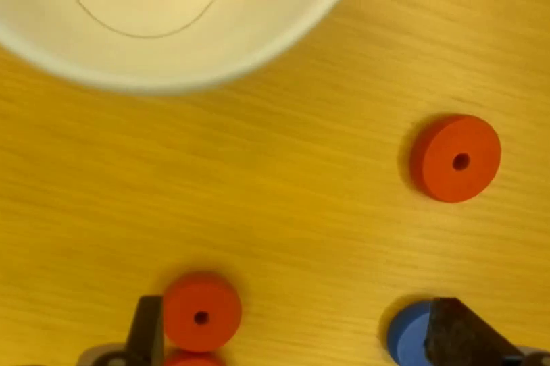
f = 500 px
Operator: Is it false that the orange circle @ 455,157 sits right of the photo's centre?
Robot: No.
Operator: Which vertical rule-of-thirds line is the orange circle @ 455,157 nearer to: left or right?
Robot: Right.
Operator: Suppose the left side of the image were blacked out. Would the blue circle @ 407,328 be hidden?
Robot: No.
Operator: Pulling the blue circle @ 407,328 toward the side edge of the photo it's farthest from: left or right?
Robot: Left.
